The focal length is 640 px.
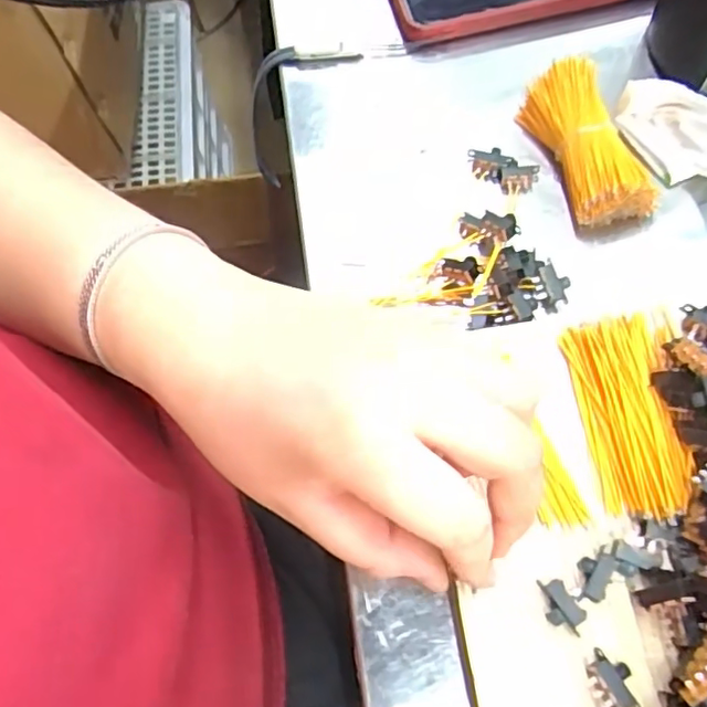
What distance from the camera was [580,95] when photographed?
31.0 cm

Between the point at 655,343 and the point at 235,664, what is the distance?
0.758 ft

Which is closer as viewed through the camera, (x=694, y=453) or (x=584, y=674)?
(x=584, y=674)

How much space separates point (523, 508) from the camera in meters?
0.21

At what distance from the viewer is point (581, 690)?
21.9 cm

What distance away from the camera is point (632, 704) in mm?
214

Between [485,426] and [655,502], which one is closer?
[485,426]

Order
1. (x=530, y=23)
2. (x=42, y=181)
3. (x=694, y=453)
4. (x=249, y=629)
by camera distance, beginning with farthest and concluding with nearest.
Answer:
(x=530, y=23)
(x=249, y=629)
(x=42, y=181)
(x=694, y=453)

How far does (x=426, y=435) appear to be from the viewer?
7.63 inches

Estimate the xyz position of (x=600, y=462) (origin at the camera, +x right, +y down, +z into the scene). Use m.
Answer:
(0.096, 0.042, 0.250)

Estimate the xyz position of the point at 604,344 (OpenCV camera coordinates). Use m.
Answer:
(0.102, -0.004, 0.260)

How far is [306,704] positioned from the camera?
12.95 inches

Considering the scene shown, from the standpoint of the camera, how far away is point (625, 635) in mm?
223

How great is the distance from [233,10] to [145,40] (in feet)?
1.73

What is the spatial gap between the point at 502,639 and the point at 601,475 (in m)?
0.07

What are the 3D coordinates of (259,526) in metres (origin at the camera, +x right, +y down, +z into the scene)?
(-0.051, 0.093, 0.345)

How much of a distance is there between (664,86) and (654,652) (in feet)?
0.81

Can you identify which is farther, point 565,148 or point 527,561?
point 565,148

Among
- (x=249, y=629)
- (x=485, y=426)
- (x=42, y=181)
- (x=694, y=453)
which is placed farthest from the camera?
(x=249, y=629)

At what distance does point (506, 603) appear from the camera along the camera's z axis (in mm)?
234

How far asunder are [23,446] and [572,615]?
187 millimetres

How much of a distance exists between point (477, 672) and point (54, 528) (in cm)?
15.1

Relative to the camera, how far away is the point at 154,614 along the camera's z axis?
0.22 meters
